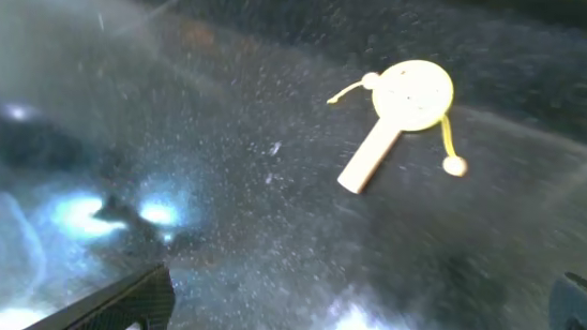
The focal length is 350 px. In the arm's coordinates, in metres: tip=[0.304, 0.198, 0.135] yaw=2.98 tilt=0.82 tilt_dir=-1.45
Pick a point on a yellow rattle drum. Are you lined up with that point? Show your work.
Yellow rattle drum: pixel (401, 115)
Where the gripper would land if it went straight down: (399, 280)
Gap right in the image ≈ 0.004 m
Gap up in the image ≈ 0.104 m
Image right, in the arm's axes = (cos(yaw), sin(yaw)) = (cos(2.98), sin(2.98)) = (-0.987, 0.161)
Image up, in the arm's axes = (-sin(yaw), cos(yaw)) = (-0.161, -0.987)
Move = gap right × image right + gap up × image up = 0.004 × (-0.987, 0.161) + 0.104 × (-0.161, -0.987) = (-0.021, -0.102) m
New position = tip + move = (0.304, 0.198) + (-0.021, -0.102) = (0.283, 0.096) m
Distance to move = √((-0.021)² + (-0.102)²) = 0.104 m
Lined up (within 0.02 m)? 0.104 ≥ 0.02, so no
